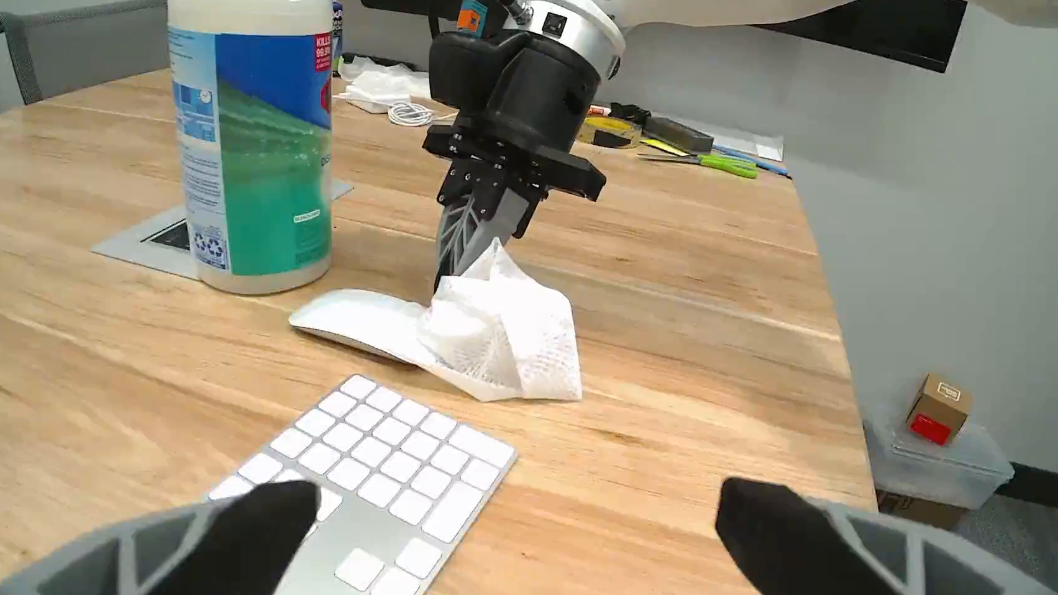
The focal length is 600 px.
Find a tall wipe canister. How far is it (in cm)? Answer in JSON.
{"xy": [250, 35], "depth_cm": 34.4}
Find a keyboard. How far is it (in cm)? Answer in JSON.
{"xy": [404, 476], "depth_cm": 30.5}
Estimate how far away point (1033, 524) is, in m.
1.375
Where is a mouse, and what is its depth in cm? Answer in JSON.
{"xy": [376, 322], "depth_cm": 40.3}
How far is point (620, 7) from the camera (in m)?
0.362
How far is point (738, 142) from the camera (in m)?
1.092
